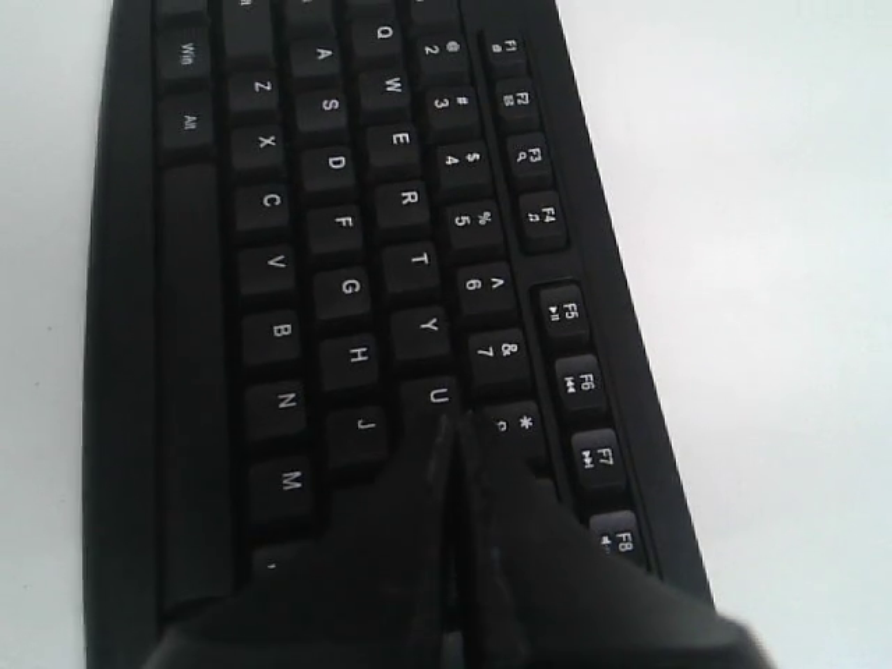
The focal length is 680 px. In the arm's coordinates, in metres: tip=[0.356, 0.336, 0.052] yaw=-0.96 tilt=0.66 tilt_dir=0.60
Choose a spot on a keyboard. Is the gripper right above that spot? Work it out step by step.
Keyboard: at (354, 240)
Going straight down, the gripper lands at: (445, 505)
Error right in the picture ≈ -0.026 m
Error up in the picture ≈ 0.068 m
Picture right, in the arm's axes = (cos(yaw), sin(yaw)) = (cos(-0.96), sin(-0.96)) = (0.574, -0.819)
Picture up, in the arm's axes = (-sin(yaw), cos(yaw)) = (0.819, 0.574)
Move = error right × picture right + error up × picture up = -0.026 × (0.574, -0.819) + 0.068 × (0.819, 0.574) = (0.041, 0.060) m
New position = tip + move = (0.356, 0.336) + (0.041, 0.060) = (0.397, 0.396) m
Distance to move = √(0.041² + 0.060²) = 0.073 m
Lined up (within 0.02 m)? 0.073 ≥ 0.02, so no
